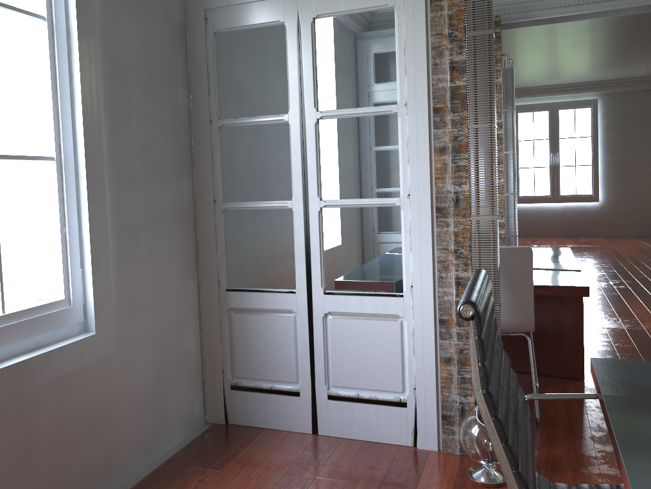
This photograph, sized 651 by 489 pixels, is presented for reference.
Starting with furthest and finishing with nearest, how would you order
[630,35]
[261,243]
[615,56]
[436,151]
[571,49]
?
[615,56]
[571,49]
[630,35]
[261,243]
[436,151]

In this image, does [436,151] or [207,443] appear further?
[207,443]

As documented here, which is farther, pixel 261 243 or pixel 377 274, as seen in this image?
pixel 261 243

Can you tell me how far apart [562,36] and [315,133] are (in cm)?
573

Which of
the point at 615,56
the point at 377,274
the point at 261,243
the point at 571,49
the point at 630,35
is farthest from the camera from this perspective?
the point at 615,56

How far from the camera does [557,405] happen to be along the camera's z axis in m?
3.18

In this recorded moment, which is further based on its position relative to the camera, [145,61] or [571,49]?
[571,49]

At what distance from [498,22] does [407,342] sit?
382 centimetres

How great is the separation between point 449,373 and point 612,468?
769 millimetres

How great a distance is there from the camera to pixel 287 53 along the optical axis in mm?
2753

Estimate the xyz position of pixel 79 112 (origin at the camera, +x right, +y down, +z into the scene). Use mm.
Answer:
(-1002, -537, 2291)

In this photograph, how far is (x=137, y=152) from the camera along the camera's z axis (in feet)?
8.46

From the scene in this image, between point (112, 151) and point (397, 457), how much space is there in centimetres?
187

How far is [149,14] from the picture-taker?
2.65 metres

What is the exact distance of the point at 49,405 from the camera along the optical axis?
2.14m

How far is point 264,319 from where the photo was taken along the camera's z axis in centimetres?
297

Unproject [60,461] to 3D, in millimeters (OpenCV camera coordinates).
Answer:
(-1004, 818, 2203)

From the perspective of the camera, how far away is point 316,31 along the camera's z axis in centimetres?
270

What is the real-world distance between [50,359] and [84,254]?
45 cm

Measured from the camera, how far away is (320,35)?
2.69 metres

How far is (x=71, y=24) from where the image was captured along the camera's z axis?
2258 millimetres

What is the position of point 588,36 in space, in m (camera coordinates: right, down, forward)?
(3.36, -2.65, 7.13)

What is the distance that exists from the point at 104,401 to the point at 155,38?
1.67 m
